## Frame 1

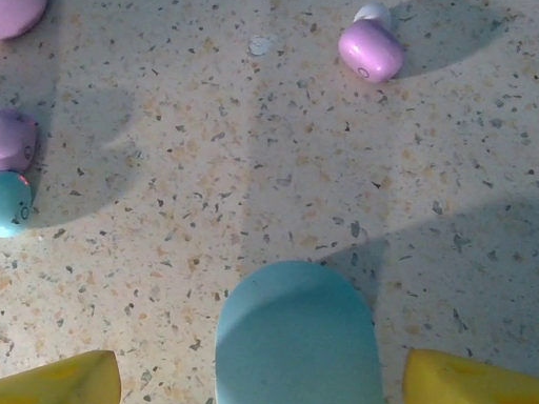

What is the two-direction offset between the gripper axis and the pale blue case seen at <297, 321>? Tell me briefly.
I'd say 0.9 centimeters right and 0.6 centimeters up.
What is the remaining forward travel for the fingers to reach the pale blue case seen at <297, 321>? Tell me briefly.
About 1.0 centimeters along the axis.
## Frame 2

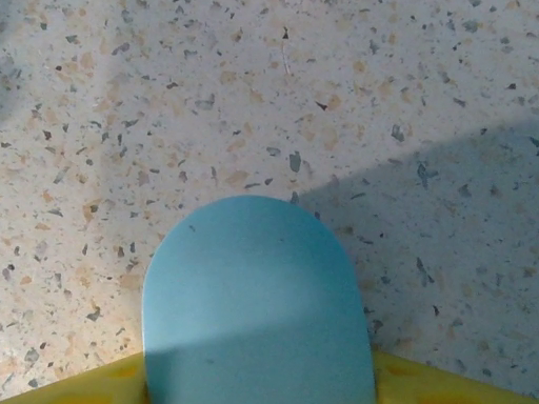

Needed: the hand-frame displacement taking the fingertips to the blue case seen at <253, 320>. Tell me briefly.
0.1 centimeters left, 2.4 centimeters up and 1.1 centimeters back.
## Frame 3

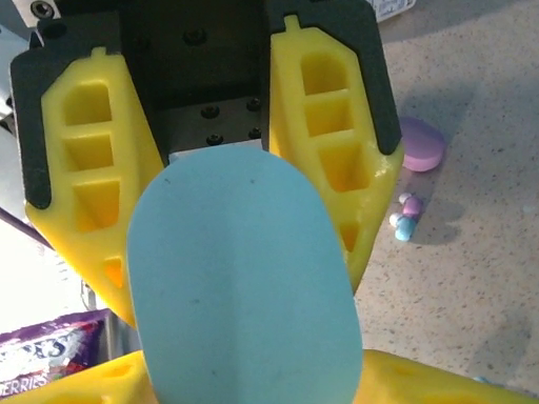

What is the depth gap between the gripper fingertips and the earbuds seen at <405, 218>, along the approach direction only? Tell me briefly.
25.1 centimeters or so.
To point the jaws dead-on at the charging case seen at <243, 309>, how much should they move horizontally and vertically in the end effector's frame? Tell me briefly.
The offset is 0.3 centimeters left and 2.5 centimeters up.
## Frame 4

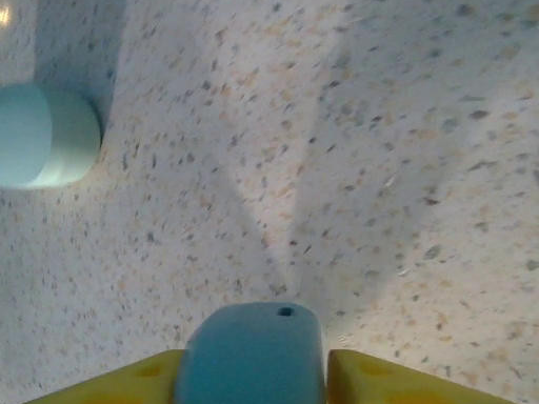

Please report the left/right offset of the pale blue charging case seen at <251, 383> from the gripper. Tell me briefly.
Roughly 0.2 centimeters left.
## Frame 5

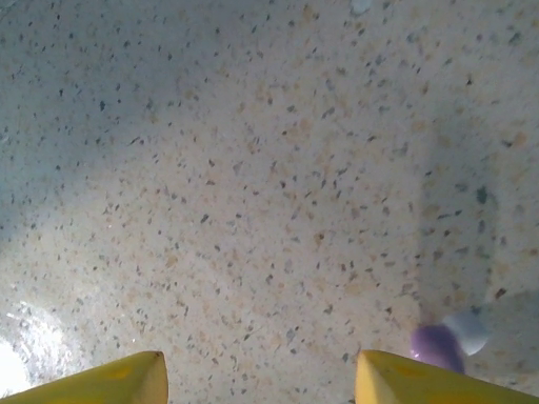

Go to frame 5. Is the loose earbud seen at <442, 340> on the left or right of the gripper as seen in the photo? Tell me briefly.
Right!
